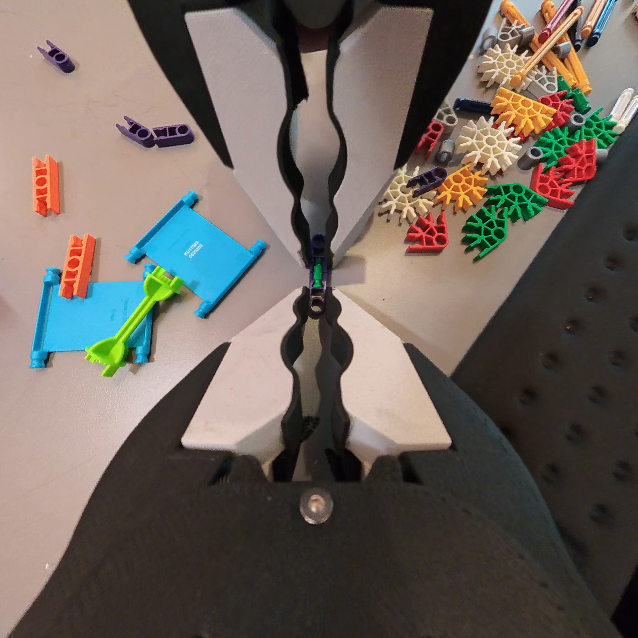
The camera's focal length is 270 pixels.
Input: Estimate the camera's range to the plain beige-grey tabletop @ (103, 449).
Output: Approx. 13.5 cm
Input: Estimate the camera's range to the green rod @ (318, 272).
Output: Approx. 15.0 cm
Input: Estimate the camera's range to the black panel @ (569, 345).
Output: Approx. 12.9 cm
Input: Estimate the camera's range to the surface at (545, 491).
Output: Approx. 11.5 cm
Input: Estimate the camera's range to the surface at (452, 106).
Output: Approx. 18.3 cm
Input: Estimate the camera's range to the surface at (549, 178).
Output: Approx. 16.5 cm
